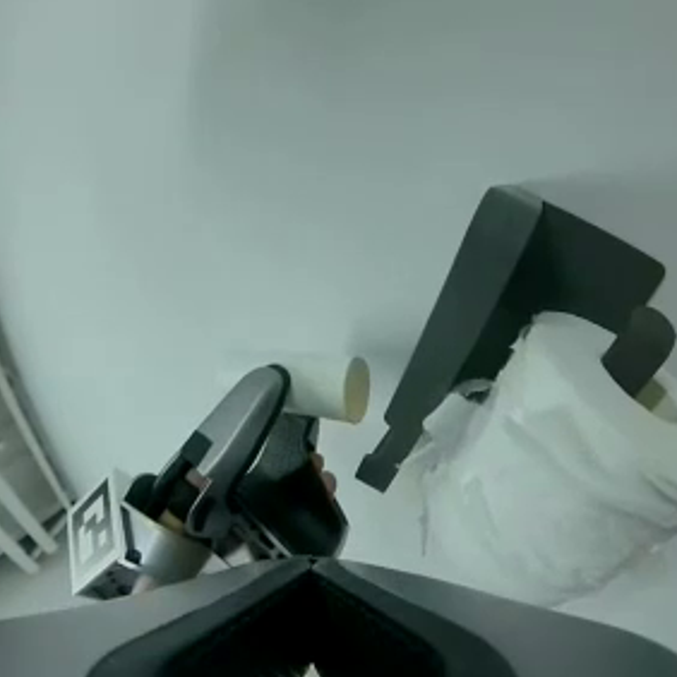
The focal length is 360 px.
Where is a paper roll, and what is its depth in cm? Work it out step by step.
Location: (330, 387)
Edge pixels: (291, 411), (300, 354)
Size in pixels = √((300 - 291)² + (411 - 354)²) = 58 px
Physical size ≈ 3.5 cm
Distance = focal length · physical size / size in pixels = 360 · 3.5 / 58 = 21.7 cm
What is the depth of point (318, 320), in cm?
28.4
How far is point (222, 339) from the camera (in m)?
0.363
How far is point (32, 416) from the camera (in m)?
1.422
